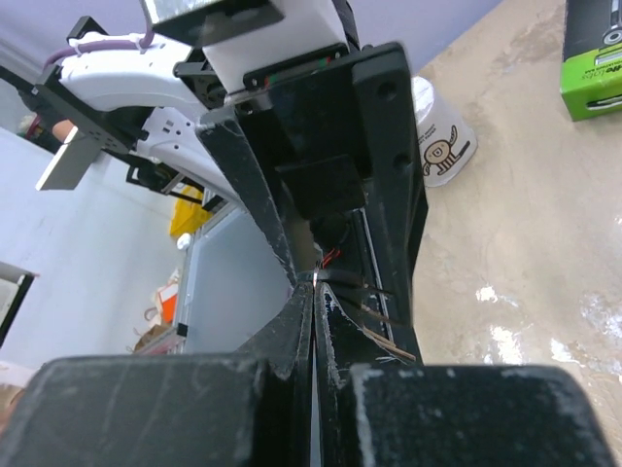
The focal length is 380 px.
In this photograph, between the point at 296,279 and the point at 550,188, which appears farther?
the point at 550,188

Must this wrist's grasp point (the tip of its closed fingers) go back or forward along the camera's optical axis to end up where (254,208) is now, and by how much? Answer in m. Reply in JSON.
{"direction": "forward", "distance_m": 0.035}

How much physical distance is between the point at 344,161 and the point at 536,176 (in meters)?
0.359

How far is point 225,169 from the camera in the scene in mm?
176

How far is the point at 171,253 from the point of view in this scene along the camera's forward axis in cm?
292.7

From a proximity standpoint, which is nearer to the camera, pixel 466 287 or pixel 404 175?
pixel 404 175

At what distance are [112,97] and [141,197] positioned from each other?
2820 mm

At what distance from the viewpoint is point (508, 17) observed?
1.956 ft

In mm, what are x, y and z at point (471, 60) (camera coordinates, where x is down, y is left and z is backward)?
(-289, -248, -613)

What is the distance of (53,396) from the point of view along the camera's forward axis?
1.24 inches

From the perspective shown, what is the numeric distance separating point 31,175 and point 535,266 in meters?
2.834

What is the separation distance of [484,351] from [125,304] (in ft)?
8.362

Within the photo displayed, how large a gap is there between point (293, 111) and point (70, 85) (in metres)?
0.321

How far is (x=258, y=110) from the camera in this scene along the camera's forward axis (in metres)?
0.169

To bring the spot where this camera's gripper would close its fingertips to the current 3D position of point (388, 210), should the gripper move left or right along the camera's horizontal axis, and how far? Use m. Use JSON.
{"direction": "right", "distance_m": 0.033}

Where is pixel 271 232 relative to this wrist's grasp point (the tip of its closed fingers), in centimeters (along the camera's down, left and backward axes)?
(-2.2, 2.2, -3.8)

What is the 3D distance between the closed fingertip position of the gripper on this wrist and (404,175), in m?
0.063

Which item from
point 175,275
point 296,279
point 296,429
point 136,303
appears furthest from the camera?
point 175,275

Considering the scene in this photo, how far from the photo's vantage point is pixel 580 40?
42.4cm

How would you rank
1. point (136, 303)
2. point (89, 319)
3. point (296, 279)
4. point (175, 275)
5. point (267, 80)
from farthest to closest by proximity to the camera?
point (175, 275)
point (136, 303)
point (89, 319)
point (296, 279)
point (267, 80)

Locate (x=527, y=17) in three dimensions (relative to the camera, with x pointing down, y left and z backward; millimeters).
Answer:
(-333, -314, -569)

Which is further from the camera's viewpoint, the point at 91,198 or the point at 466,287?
the point at 91,198

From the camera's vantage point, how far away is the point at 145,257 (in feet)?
8.986

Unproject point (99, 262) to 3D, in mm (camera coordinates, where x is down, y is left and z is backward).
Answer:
(148, 1426, -2468)

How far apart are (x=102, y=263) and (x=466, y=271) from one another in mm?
2570

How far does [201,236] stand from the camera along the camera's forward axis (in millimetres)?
1069

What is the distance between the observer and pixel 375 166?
0.551 feet
